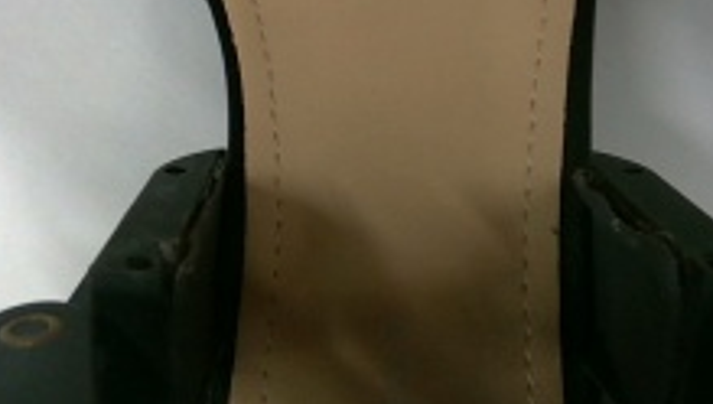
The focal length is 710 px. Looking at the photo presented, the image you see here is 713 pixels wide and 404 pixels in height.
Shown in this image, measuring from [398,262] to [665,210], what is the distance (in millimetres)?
31

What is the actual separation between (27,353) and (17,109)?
87 mm

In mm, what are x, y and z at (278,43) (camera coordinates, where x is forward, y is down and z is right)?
(85, -19, -10)

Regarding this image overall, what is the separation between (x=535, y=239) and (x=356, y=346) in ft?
0.082

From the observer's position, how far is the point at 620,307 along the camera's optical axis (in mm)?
81

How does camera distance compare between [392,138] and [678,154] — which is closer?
[392,138]

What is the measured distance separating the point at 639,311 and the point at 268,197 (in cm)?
4.3

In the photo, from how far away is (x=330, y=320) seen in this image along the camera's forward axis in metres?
0.085

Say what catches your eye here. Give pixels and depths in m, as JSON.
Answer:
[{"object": "tan insole", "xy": [408, 92], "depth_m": 0.085}]

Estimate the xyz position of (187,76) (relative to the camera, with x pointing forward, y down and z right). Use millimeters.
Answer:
(131, -24, -32)

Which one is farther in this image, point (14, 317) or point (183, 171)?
point (183, 171)

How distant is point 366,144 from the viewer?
8.6 centimetres

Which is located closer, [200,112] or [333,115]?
[333,115]

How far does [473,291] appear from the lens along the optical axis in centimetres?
8.6

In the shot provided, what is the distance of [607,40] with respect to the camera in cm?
12.6

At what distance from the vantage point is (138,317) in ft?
0.228

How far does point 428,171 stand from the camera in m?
0.086

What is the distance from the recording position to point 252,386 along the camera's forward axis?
84 mm
